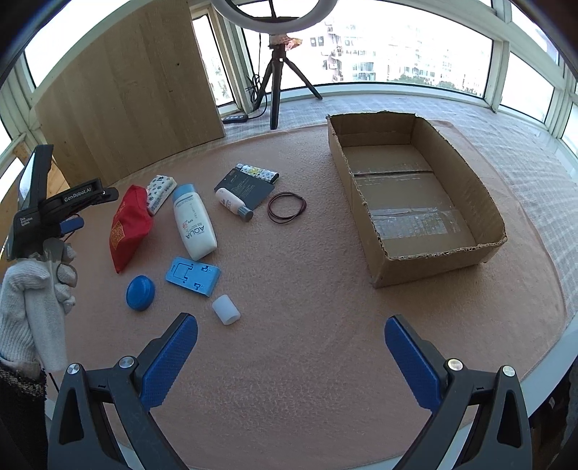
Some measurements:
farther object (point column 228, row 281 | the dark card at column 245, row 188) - The dark card at column 245, row 188
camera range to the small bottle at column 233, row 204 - 29.0 centimeters
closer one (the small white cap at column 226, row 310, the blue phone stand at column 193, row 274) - The small white cap
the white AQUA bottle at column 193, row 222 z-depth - 27.3 centimeters
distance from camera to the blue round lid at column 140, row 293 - 24.6 centimeters
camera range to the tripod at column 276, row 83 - 36.4 centimeters
